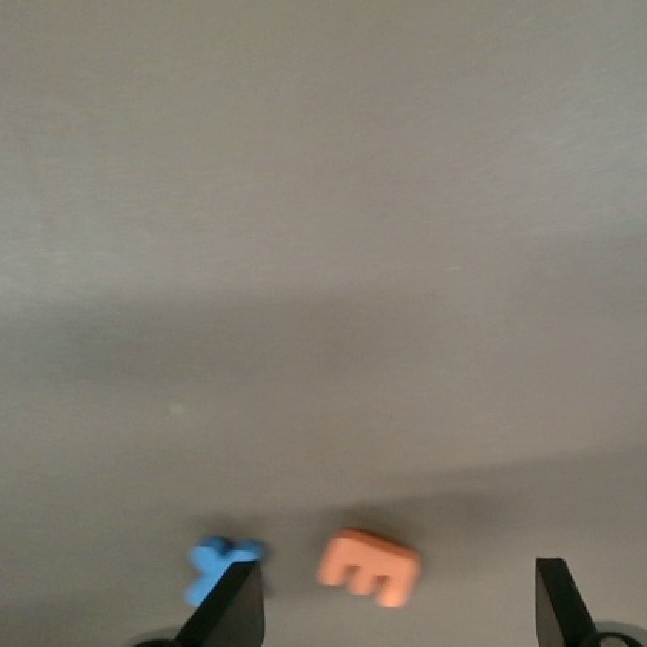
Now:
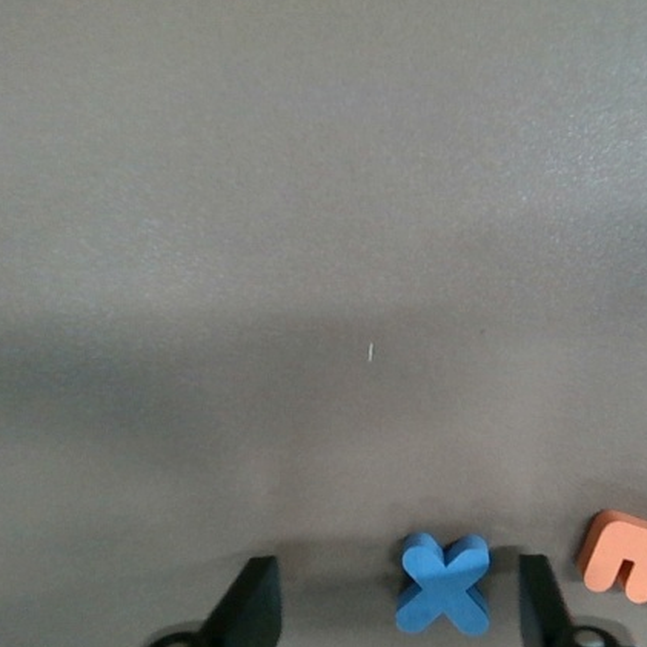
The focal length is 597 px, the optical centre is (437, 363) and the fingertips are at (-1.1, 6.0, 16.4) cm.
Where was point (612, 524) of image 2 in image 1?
[347, 539]
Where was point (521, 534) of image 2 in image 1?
[281, 541]
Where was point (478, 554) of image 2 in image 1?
[247, 553]
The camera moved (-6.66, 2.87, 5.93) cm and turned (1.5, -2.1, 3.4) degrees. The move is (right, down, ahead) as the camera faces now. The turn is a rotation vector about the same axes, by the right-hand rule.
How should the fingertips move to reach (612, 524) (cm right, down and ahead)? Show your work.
Match in image 1: (347, 539)
Lens distortion: small
Corrected for the turn = (347, 539) rotated by (-1.5, 2.1, -3.4) degrees = (380, 560)
Shift in x = 380 − 612 = -232 px
Pixels from centre = 380 − 437 = -57 px
Depth = (focal length × move right − pixels from centre × move ahead) / shift = (597 × (-6.66) − (-57) × 5.93) / (-232) = (-3976.02 − (-338.01)) / (-232) = -3638.01 / (-232) = 15.7 cm
Right of the camera = (x − centre x) × depth / focal length = (612 − 437) × 15.7 / 597 = 4.6 cm
Down from the camera = (y − centre y) × depth / focal length = (524 − 363) × 15.7 / 597 = 4.2 cm
From the fingertips = (right, down, depth) − fingertips = (4.6, 4.2, 15.7) − (-1.1, 6.0, 16.4) = (5.7, -1.8, -0.7) cm
Between the fingers? no
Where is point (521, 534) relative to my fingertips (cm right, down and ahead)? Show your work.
Match in image 1: (281, 541)
Lens distortion: small
Corrected for the turn = (281, 541) rotated by (-1.5, 2.1, -3.4) degrees = (314, 565)
Shift in x = 314 − 521 = -207 px
Pixels from centre = 314 − 437 = -123 px
Depth = (focal length × move right − pixels from centre × move ahead) / shift = (597 × (-6.66) − (-123) × 5.93) / (-207) = (-3976.02 − (-729.39)) / (-207) = -3246.63 / (-207) = 15.7 cm
Right of the camera = (x − centre x) × depth / focal length = (521 − 437) × 15.7 / 597 = 2.2 cm
Down from the camera = (y − centre y) × depth / focal length = (534 − 363) × 15.7 / 597 = 4.5 cm
From the fingertips = (right, down, depth) − fingertips = (2.2, 4.5, 15.7) − (-1.1, 6.0, 16.4) = (3.3, -1.5, -0.7) cm
Between the fingers? maybe
